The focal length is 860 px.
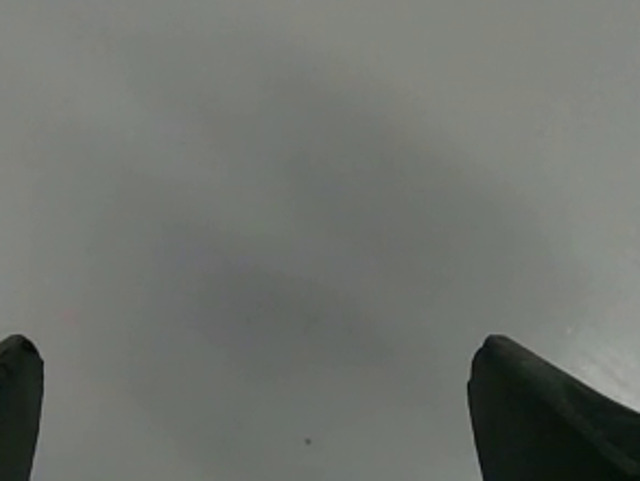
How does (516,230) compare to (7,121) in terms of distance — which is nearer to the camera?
(516,230)

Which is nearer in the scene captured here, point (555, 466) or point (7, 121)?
point (555, 466)

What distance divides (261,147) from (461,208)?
0.257ft

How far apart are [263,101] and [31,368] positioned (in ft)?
0.664

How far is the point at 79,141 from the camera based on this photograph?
340 millimetres

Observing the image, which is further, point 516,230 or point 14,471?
point 516,230

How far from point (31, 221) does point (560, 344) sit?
0.207 m

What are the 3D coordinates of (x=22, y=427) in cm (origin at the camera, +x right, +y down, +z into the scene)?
(-4.7, 3.0, 13.4)

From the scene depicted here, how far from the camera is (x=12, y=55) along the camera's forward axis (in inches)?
13.71

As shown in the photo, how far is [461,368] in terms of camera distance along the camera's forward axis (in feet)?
1.006

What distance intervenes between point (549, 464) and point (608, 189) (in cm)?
21.0

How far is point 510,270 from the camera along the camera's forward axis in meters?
0.306

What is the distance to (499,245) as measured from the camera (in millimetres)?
308

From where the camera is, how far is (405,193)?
31.5cm

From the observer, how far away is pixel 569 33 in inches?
12.19

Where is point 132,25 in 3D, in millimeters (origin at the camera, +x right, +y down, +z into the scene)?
(-76, -86, 340)

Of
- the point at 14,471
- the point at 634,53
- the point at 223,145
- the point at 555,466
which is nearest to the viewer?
the point at 555,466

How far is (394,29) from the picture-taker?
321 mm

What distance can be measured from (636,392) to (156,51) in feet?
0.711

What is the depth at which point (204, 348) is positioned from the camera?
32.4cm

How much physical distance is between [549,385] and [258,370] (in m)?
0.210

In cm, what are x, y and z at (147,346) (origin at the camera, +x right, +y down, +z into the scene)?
(-6.7, 4.1, 32.8)

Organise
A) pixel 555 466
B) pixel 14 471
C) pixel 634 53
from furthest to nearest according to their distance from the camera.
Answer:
1. pixel 634 53
2. pixel 14 471
3. pixel 555 466
